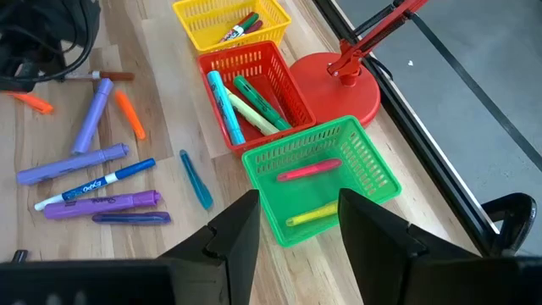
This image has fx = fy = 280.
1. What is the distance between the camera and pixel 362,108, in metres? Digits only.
0.391
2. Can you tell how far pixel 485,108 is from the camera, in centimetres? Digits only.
159.2
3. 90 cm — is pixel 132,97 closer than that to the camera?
Yep.
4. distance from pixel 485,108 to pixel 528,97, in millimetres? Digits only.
337
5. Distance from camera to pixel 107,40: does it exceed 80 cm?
Nope.
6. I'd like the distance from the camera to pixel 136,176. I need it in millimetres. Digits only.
344
